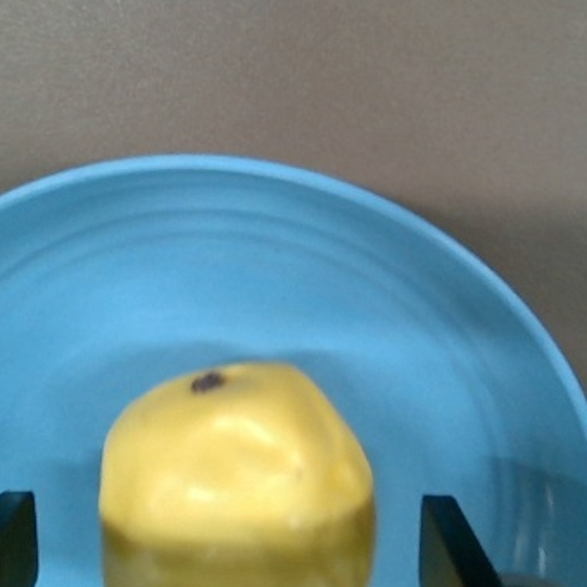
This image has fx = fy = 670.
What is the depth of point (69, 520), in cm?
17.6
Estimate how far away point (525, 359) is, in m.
0.157
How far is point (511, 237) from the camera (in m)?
0.167
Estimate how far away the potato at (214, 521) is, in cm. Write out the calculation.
Real size ≈ 5.7 cm
Endpoints: (100, 521), (373, 521)
Apparent size = 373 − 100 = 273 px
Distance = focal length × real size / apparent size = 670 × 5.7 / 273 = 14.0 cm
